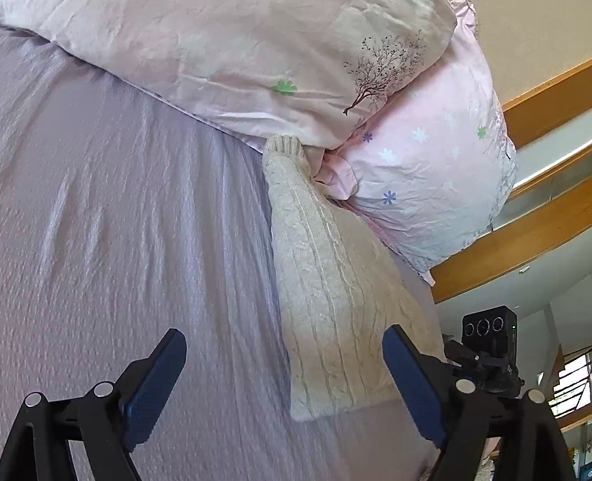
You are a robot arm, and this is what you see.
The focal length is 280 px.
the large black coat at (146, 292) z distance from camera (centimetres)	Not in view.
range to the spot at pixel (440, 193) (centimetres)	40.6
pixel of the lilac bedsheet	(105, 233)
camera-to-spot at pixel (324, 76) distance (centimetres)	25.0
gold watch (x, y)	Not in this picture.
